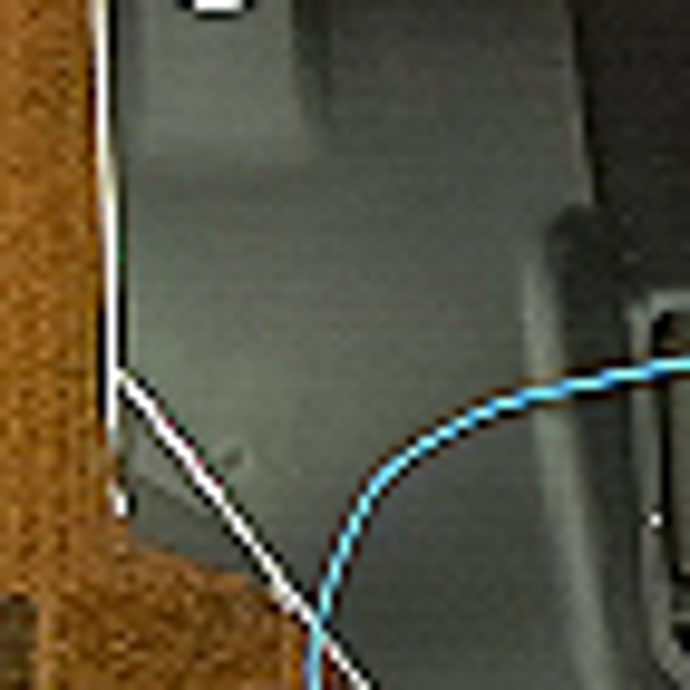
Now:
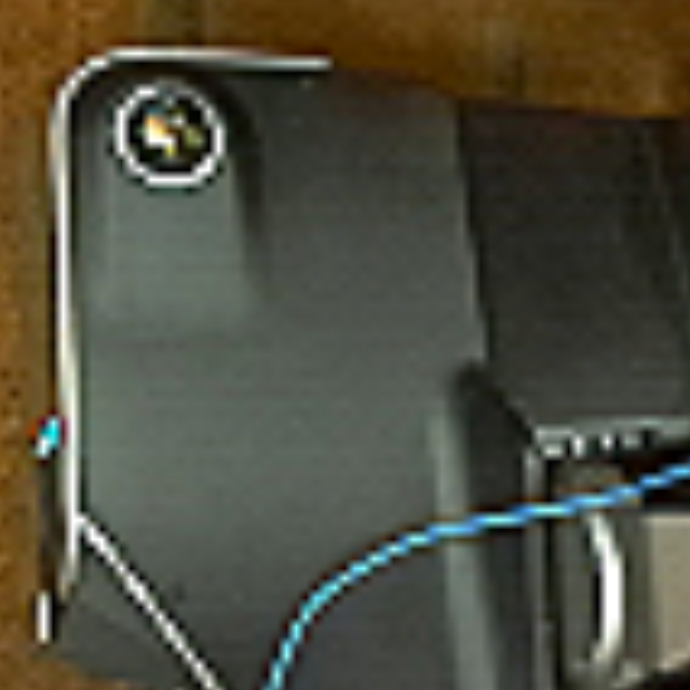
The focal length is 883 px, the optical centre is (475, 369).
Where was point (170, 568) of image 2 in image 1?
[221, 435]
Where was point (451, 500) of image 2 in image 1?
[547, 364]
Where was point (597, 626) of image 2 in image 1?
out of view
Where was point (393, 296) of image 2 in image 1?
[477, 129]
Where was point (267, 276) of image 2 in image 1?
[328, 109]
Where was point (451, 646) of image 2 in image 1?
[547, 536]
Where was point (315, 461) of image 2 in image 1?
[386, 320]
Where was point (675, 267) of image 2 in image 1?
out of view
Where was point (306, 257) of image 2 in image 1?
[373, 86]
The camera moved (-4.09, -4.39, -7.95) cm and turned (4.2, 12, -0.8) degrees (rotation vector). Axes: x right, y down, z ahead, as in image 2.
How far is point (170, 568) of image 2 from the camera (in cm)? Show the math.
In image 1: (221, 435)
Lens distortion: small
With the camera's turn undone = (221, 435) rotated by (-4.2, -12, 0.8) degrees = (0, 504)
Parallax in x = 0 - 170 = -170 px
Pixels from centre = 0 - 475 = -475 px
Depth = (focal length * move right - pixels from centre * move ahead) / parallax = (883 * (-4.09) - (-475) * (-7.95)) / (-170) = (-3611.47 - 3776.25) / (-170) = -7387.72 / (-170) = 43.5 cm
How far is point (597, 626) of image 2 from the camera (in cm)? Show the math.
In image 1: out of view, so can't triangulate
Estimated depth ≈ 43.5 cm
